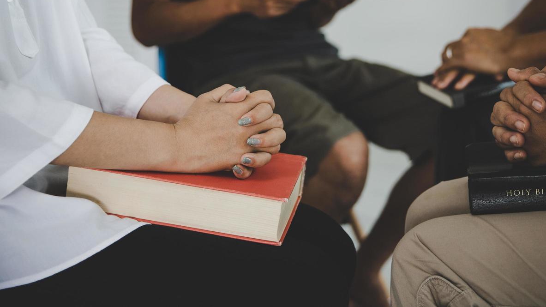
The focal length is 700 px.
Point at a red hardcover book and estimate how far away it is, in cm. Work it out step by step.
Position in the image: (201, 198)
Edges: (66, 191), (298, 201)
Size in the image = √((298 - 66)² + (201 - 191)²) = 232 px
Actual size ≈ 21.8 cm
Distance from the camera = focal length × actual size / size in the image = 700 × 21.8 / 232 = 65.8 cm
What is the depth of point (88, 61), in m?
0.773
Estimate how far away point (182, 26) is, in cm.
113.5
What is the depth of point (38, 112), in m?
0.639
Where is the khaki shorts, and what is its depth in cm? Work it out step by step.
Position in the image: (344, 105)
Edges: (201, 88), (435, 123)
Size in the image = √((435 - 201)² + (123 - 88)²) = 237 px
Actual size ≈ 40.6 cm
Distance from the camera = focal length × actual size / size in the image = 700 × 40.6 / 237 = 119.9 cm
